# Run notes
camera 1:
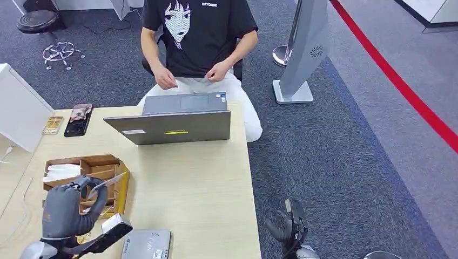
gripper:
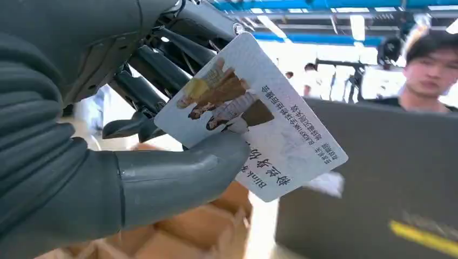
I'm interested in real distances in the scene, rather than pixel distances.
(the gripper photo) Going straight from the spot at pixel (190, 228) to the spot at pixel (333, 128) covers 20.7 cm.
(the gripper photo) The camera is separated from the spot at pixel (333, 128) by 28.2 cm.
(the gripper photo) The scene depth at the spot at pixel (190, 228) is 27.3 cm.
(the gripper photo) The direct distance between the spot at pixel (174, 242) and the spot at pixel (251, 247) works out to 15.0 cm.
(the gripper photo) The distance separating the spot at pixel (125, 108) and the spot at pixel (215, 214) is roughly 74.6 cm.
